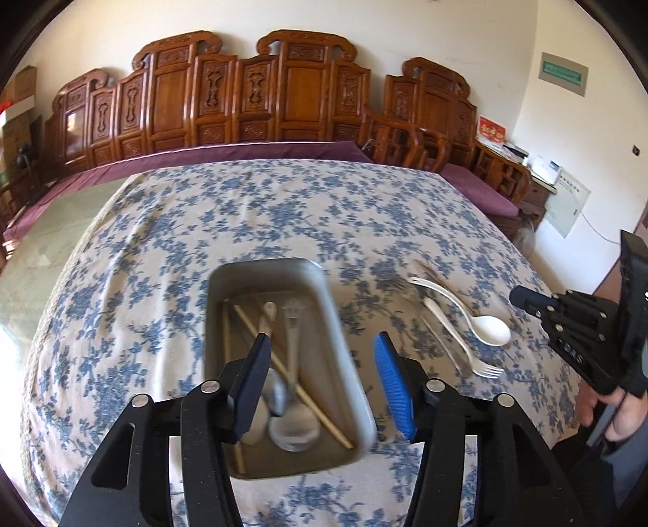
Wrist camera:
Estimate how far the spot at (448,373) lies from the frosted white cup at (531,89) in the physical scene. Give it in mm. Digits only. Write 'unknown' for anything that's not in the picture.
unknown
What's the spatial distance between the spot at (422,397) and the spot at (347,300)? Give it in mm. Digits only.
242
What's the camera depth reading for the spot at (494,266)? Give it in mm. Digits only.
419
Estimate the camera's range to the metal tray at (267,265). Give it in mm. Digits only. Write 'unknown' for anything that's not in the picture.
272
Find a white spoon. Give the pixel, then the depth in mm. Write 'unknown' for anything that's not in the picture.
(492,329), 283 millimeters
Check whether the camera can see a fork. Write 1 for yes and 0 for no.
1
